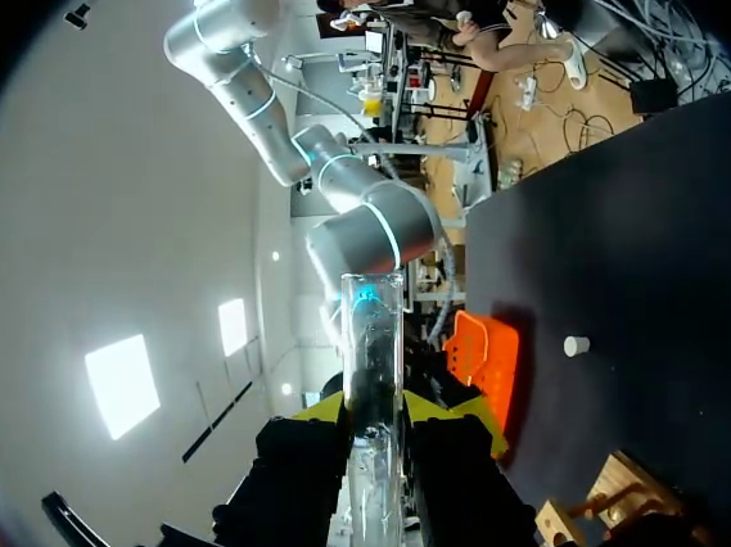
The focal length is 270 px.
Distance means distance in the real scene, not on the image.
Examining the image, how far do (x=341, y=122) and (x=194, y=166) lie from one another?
3.774 meters

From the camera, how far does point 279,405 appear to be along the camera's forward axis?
3.984 metres

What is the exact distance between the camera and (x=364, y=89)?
11.418 ft

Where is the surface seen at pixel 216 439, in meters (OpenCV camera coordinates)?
(-1.577, 1.697, 2.141)

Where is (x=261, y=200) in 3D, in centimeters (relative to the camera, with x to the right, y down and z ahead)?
(-155.2, -110.1, 378.3)

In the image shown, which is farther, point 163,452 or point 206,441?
point 206,441

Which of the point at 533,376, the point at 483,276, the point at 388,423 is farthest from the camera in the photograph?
the point at 483,276

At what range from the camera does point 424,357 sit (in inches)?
7.95

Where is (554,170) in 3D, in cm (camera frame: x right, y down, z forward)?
(24.0, -13.8, 27.1)

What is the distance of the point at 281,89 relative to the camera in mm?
4169

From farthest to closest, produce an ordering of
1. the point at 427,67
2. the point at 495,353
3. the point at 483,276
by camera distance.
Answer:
the point at 427,67, the point at 483,276, the point at 495,353

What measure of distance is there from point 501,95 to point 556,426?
2118mm

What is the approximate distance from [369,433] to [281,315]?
4781 millimetres

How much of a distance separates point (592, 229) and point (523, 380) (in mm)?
253

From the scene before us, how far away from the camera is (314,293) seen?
517.8 centimetres

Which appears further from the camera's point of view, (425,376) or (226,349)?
(226,349)

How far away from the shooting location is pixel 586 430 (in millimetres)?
187

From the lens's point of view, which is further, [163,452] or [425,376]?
[163,452]

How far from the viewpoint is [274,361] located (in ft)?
13.179

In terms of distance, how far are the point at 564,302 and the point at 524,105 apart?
5.447 feet

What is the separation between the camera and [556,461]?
0.719 feet

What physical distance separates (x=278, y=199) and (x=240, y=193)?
125.8 centimetres

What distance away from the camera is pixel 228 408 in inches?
99.73
